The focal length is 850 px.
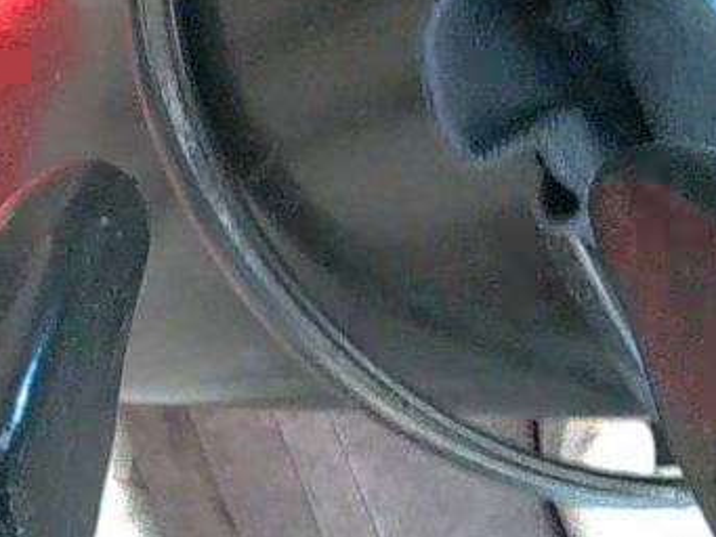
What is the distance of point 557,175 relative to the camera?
146mm

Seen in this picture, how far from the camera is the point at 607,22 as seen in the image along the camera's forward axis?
13.5cm

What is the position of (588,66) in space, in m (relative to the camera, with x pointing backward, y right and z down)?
(-0.141, 0.037, -0.033)

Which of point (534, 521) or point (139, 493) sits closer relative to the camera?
point (534, 521)

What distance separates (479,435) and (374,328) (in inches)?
1.63

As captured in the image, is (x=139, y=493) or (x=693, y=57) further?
(x=139, y=493)

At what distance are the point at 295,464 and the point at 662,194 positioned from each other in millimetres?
626

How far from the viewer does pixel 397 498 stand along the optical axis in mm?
683

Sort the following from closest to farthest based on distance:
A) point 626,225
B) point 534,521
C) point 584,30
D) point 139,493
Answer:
point 626,225
point 584,30
point 534,521
point 139,493

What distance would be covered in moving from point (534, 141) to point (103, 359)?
0.086 metres

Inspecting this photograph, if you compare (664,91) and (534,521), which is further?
(534,521)

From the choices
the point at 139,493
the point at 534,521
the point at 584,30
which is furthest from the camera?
the point at 139,493

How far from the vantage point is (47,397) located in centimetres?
6.3

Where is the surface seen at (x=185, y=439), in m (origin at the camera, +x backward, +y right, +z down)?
(-0.785, -0.162, 0.159)

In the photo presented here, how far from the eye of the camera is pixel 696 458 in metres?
0.093

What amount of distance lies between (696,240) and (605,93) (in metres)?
0.058

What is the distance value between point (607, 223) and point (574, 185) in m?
0.036

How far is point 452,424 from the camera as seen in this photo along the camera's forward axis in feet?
0.747

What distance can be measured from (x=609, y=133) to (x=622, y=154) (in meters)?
0.038

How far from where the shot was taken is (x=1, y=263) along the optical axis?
2.75 inches

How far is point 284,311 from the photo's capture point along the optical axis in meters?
0.214

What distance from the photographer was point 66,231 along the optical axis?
0.075 m

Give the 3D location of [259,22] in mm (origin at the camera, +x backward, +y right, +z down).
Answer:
(-208, -25, -62)
